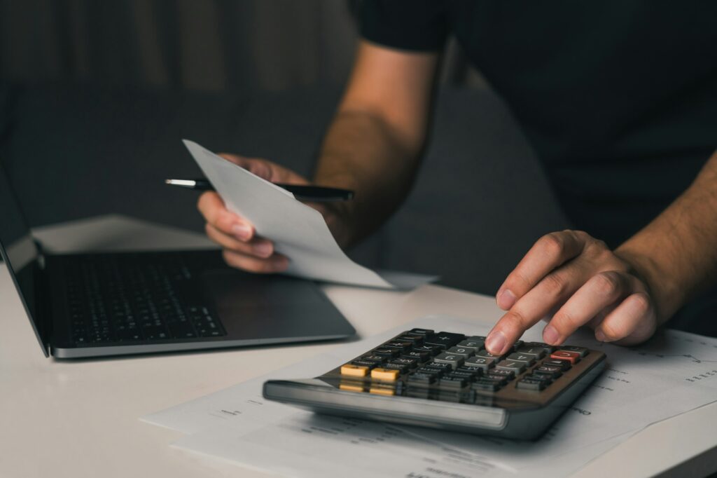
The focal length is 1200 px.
The real-world length of the black pen at 292,188 comes to approximately 0.148 m.
Seen from the camera, the calculator key at 444,339 lies at a depth of 0.754 m.
Based on the photo, the length of the calculator at 449,383 is estimated at 0.190 m.
The laptop keyboard at 136,302 lies at roughly 0.893 m from the camera.
